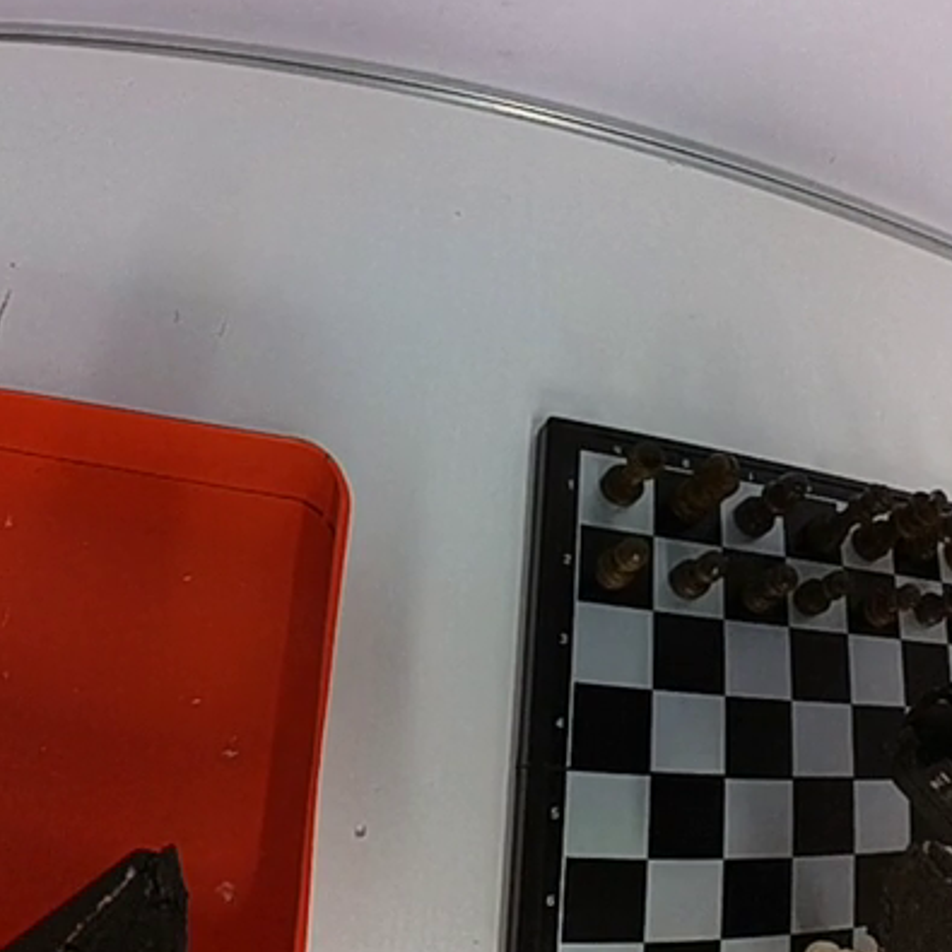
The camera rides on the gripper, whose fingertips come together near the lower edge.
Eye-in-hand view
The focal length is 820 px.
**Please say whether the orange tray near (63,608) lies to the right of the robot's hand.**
No.

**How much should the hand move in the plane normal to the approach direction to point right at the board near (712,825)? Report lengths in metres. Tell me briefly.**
Move the gripper 0.066 metres right and 0.151 metres down.

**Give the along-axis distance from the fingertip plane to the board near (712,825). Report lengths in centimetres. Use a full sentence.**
For the fingertips to be even with the board near (712,825), the arm must advance 14.5 centimetres.

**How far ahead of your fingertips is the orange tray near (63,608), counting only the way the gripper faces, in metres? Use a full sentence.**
Only counting the approach direction, the orange tray near (63,608) is forward of the fingertip plane by 0.158 metres.

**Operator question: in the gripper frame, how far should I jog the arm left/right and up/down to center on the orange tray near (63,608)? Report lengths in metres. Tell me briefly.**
Go 0.173 metres left and 0.065 metres down.

